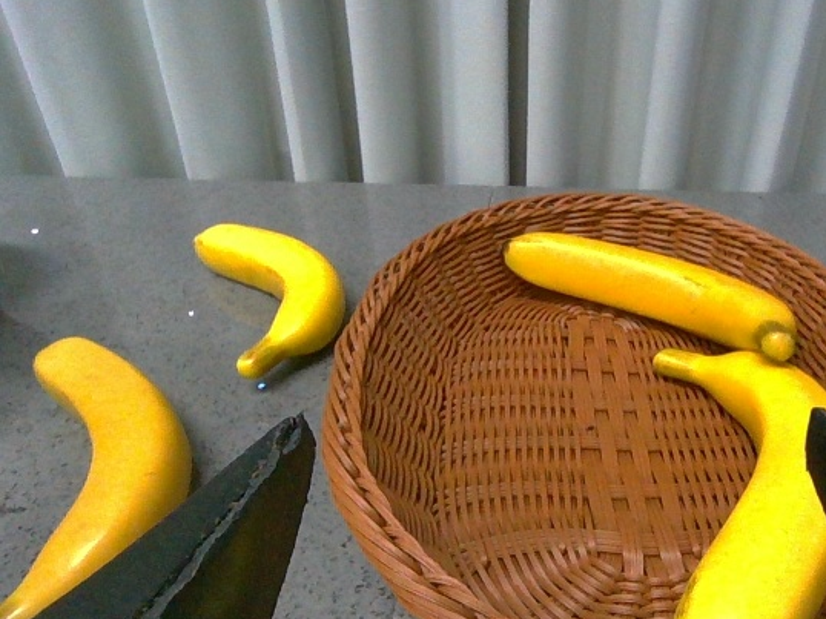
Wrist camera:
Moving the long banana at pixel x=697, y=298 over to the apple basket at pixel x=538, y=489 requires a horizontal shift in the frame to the left.
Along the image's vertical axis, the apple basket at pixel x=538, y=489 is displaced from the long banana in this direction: down.
